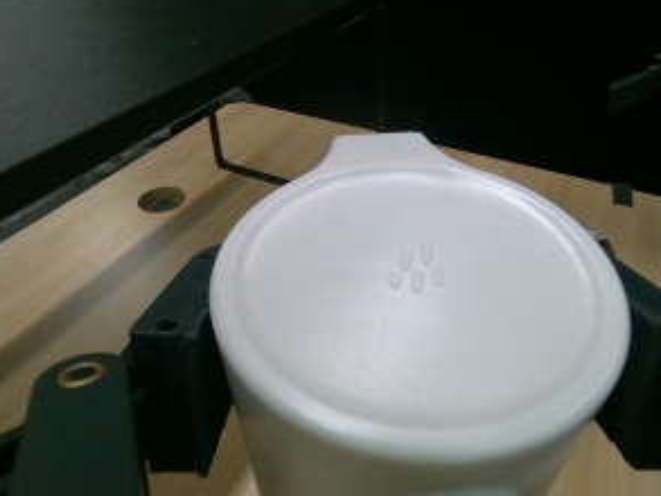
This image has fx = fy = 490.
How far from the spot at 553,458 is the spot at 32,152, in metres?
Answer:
0.21
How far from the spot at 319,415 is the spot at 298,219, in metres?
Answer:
0.04
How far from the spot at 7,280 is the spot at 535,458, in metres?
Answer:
0.55
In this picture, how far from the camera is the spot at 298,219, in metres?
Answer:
0.09
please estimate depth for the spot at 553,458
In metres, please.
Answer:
0.06
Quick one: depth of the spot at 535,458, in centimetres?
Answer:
6
